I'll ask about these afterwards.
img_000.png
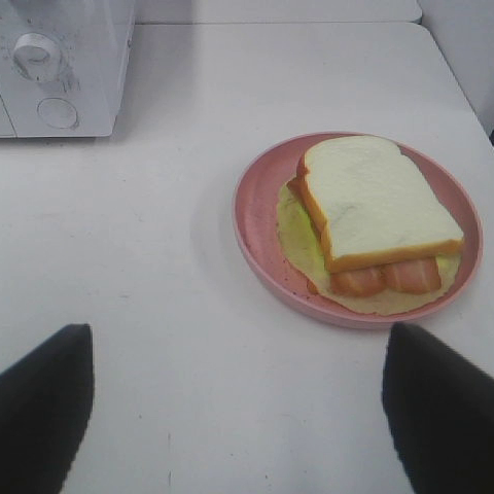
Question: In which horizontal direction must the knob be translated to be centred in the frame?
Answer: right

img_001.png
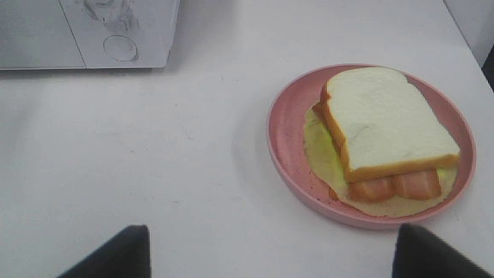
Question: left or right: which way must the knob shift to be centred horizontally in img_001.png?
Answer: right

